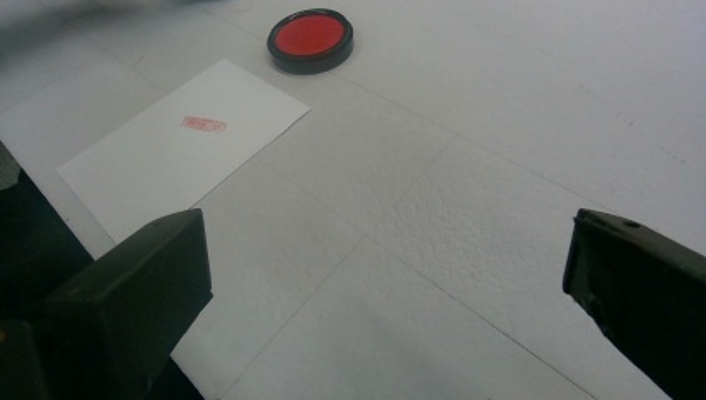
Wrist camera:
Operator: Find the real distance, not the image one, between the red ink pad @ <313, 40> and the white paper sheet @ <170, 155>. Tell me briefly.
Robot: My estimate is 13.7 centimetres.
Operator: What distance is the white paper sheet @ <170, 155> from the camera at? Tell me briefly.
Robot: The white paper sheet @ <170, 155> sits about 24.4 centimetres away.
